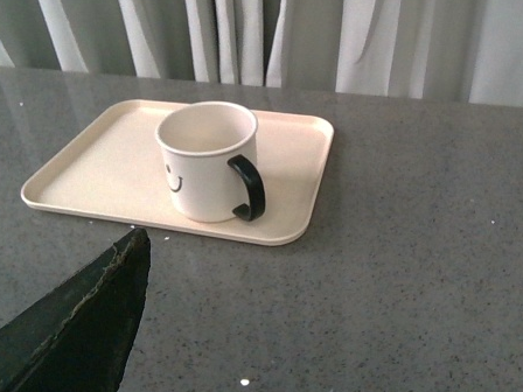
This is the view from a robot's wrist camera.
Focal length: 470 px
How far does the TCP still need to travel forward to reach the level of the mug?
33.9 centimeters

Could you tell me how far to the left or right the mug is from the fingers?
left by 11.0 centimeters

